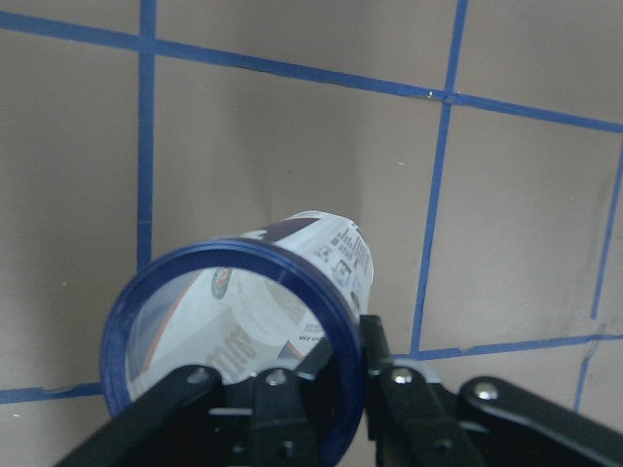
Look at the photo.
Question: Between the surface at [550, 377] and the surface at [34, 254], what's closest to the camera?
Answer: The surface at [34, 254] is closer.

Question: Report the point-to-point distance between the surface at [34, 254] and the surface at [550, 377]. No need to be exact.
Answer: Close to 523mm.

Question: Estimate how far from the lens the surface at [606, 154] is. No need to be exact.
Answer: Estimated at 483mm.

